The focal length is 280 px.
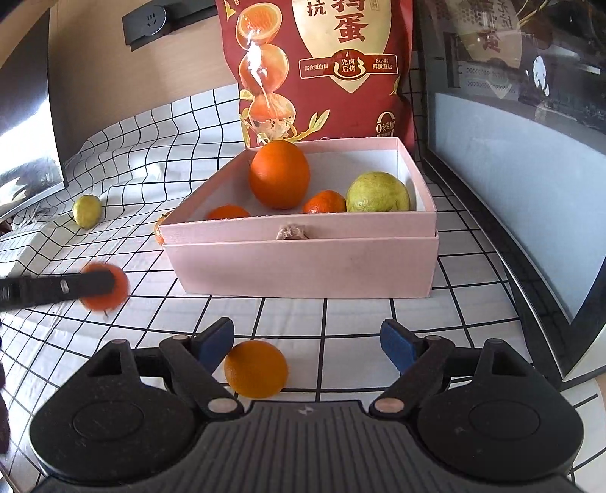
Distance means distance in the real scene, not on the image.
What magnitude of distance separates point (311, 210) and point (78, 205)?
449 mm

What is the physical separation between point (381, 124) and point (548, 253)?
250 mm

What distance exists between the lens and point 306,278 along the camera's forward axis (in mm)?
195

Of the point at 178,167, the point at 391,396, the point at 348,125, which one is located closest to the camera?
the point at 391,396

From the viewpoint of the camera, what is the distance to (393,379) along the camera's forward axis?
14.4cm

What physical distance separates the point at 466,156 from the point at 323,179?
0.17 m

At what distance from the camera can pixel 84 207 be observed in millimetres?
394

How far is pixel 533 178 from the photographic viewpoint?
131mm

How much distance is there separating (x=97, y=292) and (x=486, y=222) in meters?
0.29

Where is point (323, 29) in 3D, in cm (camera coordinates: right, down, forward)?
(2.1, -26.9, 25.6)

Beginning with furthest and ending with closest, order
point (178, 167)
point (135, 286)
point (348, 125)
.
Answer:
point (178, 167) → point (348, 125) → point (135, 286)

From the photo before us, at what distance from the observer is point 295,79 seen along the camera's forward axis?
30.1 centimetres

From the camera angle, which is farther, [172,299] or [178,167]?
[178,167]

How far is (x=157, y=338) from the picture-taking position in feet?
0.63

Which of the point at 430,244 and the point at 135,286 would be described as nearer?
the point at 430,244

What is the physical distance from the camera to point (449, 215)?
27.4cm

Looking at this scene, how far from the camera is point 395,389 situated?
0.06 metres

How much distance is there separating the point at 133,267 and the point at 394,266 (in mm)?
276

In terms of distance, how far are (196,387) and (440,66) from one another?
43.0cm

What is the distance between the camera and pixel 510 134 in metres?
0.15

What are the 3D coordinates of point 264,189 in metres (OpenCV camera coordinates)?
(-0.045, -0.071, 0.299)

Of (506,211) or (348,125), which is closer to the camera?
(506,211)

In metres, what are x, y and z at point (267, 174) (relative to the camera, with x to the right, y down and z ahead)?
(-0.041, -0.087, 0.291)
